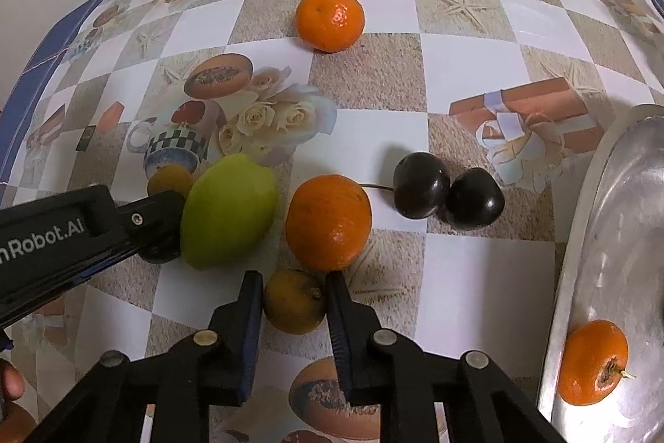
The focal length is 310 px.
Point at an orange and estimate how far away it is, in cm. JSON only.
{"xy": [328, 221], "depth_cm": 10.9}
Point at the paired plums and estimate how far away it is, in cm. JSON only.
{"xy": [447, 194], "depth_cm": 11.0}
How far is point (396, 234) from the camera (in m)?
0.129
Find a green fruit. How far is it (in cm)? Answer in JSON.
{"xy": [229, 210], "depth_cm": 12.0}
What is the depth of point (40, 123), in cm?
27.8
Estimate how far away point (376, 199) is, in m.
0.137
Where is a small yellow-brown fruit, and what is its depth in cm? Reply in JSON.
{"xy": [294, 301], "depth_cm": 11.3}
